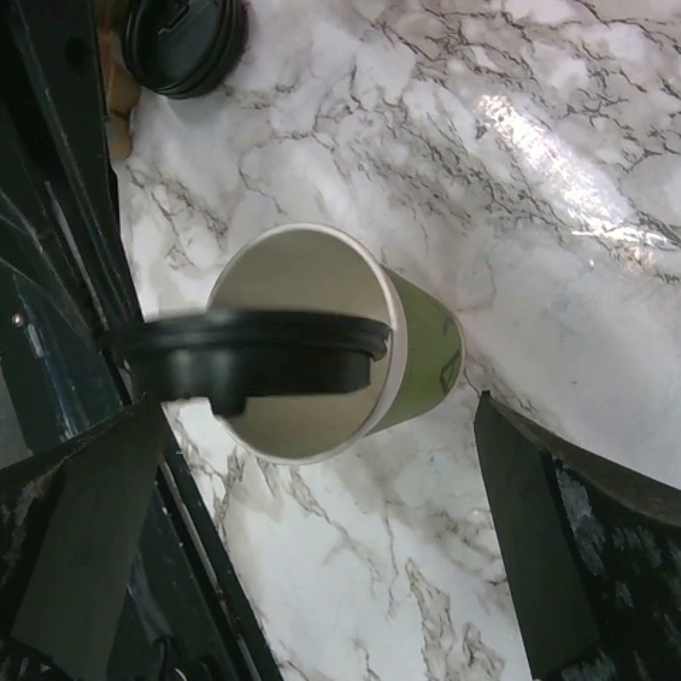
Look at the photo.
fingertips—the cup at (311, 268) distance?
Distance is 3.7 inches.
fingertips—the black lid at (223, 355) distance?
Distance is 1.2 inches.
